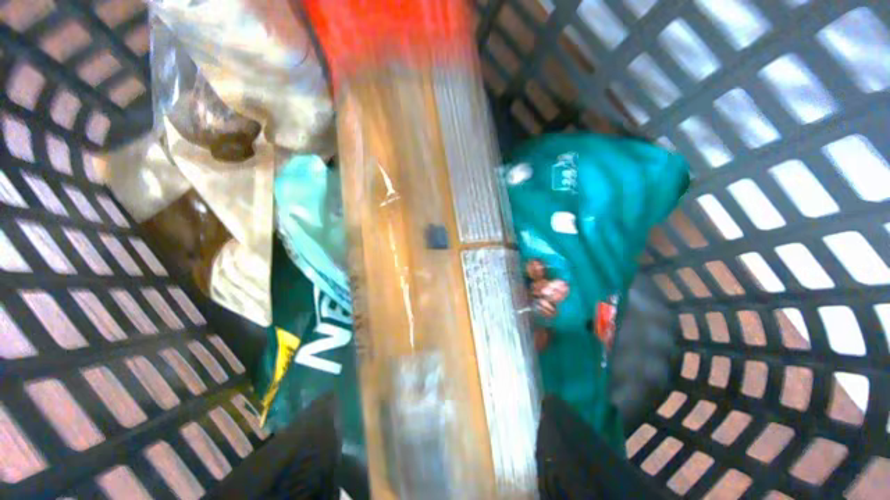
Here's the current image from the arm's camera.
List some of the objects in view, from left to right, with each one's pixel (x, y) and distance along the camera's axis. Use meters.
1. clear plastic bag: [221, 154]; 0.227 m
2. green plastic packet: [309, 353]; 0.216 m
3. green plastic packet: [584, 206]; 0.206 m
4. black plastic basket: [772, 271]; 0.219 m

